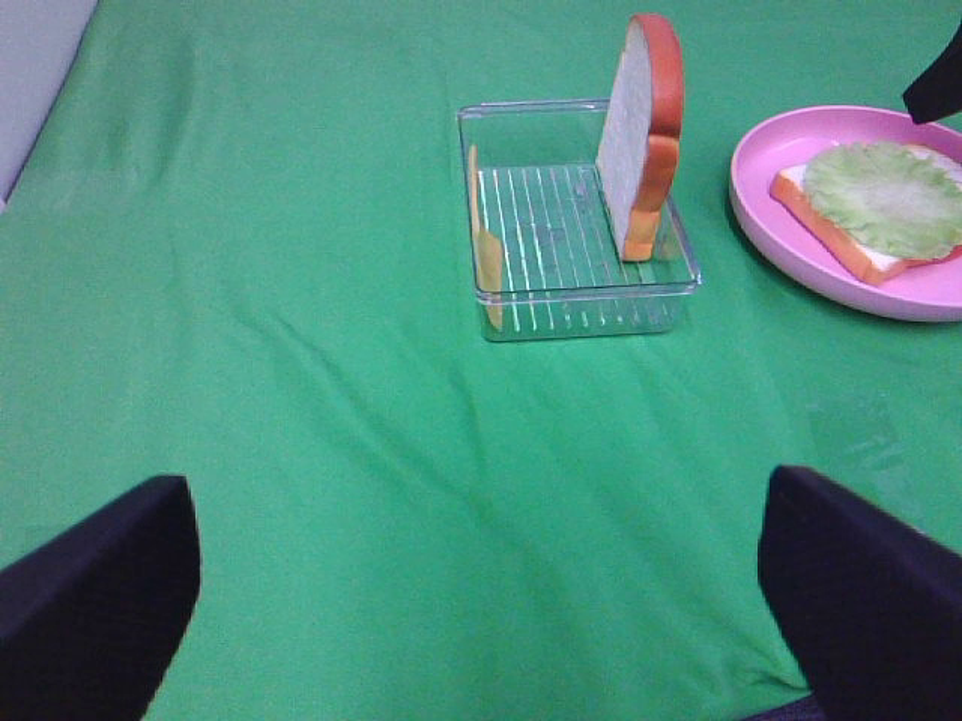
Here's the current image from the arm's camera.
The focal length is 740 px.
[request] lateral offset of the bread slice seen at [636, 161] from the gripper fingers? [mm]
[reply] About 103 millimeters right, I think.
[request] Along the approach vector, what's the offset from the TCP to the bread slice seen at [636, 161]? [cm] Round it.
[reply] 36 centimeters in the pointing direction.
